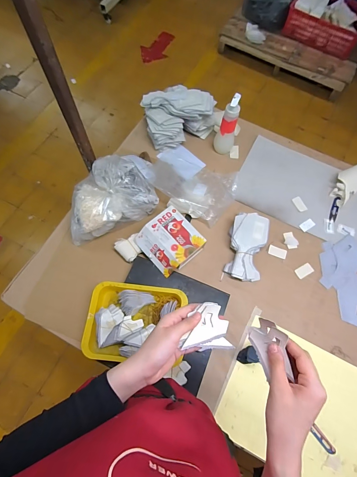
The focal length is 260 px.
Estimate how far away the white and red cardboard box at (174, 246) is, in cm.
78.2
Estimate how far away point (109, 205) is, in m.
0.759
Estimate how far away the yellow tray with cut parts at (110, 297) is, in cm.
69.8
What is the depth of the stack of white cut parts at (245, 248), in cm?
80.3
